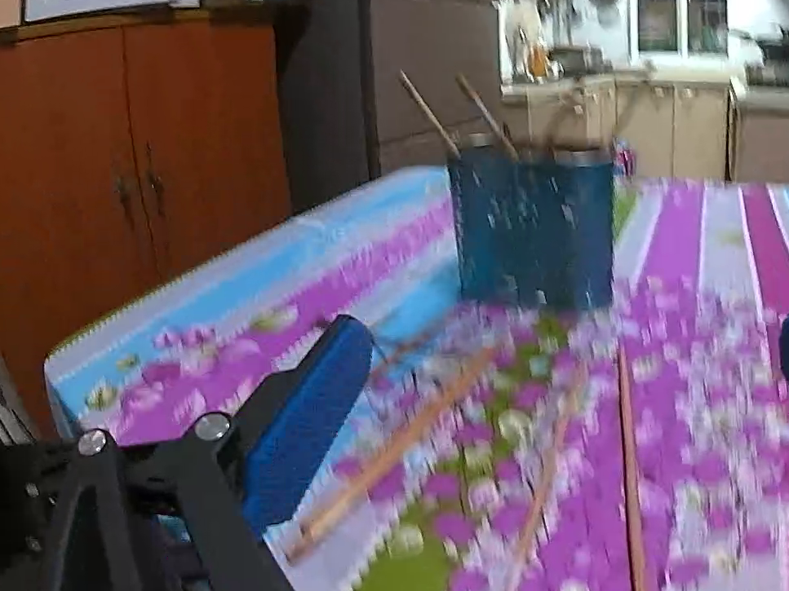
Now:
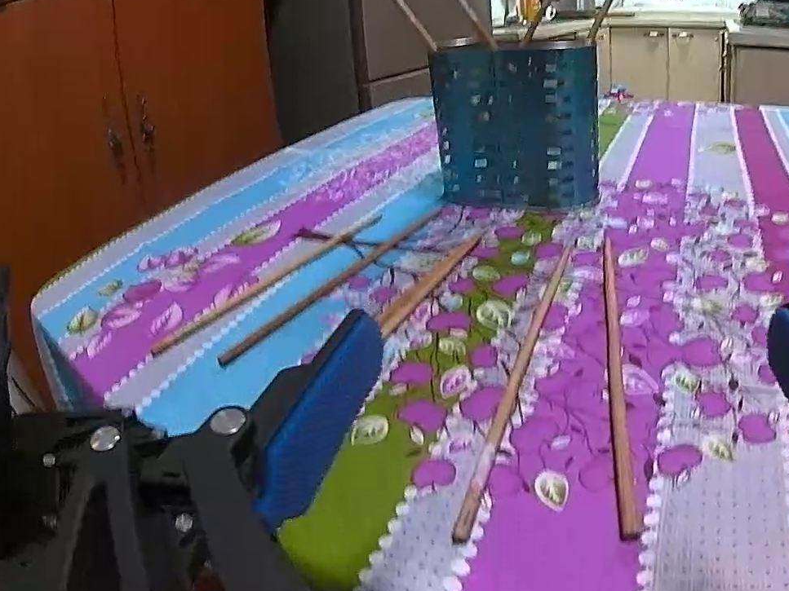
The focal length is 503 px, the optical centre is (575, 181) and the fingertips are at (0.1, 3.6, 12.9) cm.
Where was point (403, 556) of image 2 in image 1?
out of view
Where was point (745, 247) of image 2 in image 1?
[752, 354]
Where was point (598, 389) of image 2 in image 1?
[616, 506]
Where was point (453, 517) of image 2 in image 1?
out of view
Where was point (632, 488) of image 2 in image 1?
out of view
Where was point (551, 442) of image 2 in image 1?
[575, 557]
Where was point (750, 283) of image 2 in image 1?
[756, 395]
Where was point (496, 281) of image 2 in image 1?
[516, 392]
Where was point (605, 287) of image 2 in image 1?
[621, 399]
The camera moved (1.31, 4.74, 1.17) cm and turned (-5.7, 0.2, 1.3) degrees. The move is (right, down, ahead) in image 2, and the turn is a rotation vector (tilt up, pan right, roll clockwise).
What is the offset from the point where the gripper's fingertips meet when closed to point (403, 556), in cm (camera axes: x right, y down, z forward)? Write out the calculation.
Match in image 1: out of view, so can't triangulate
Estimated depth ≈ 13.8 cm
Right of the camera ≈ -6.3 cm
Down from the camera ≈ 13.8 cm
From the fingertips = (right, down, depth) − fingertips = (-6.3, 13.8, 13.8) − (0.1, 3.6, 12.9) = (-6.4, 10.2, 0.9) cm
If I closed now, would that point be between the fingertips? no
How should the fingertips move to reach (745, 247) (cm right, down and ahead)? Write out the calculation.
Match in image 1: (752, 354)
Lens distortion: too large to triangulate
Estimated depth ≈ 34.9 cm
Right of the camera ≈ 12.4 cm
Down from the camera ≈ 4.8 cm
From the fingertips = (right, down, depth) − fingertips = (12.4, 4.8, 34.9) − (0.1, 3.6, 12.9) = (12.3, 1.2, 22.0) cm
If I closed now, would that point be between the fingertips? no
